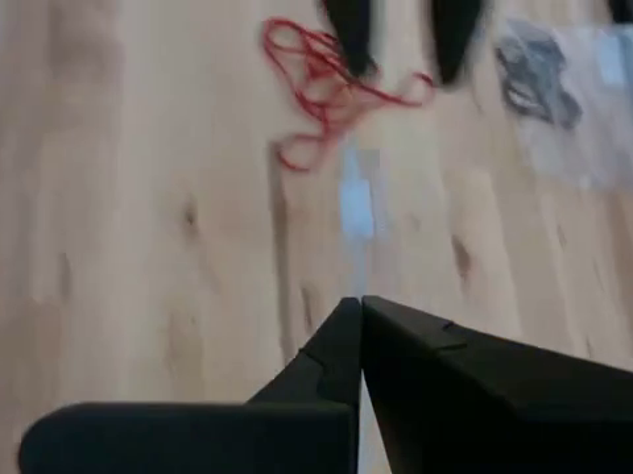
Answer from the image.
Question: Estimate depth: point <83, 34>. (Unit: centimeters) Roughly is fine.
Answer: Somewhere near 27 cm.

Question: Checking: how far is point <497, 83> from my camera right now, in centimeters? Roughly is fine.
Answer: 36 cm, roughly.

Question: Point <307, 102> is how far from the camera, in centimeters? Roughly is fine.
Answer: 30 cm from the camera.

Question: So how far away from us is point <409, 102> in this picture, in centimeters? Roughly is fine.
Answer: 33 cm, roughly.

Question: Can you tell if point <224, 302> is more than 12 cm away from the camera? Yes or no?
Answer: yes

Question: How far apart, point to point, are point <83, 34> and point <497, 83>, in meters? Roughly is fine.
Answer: My estimate is 0.31 m.

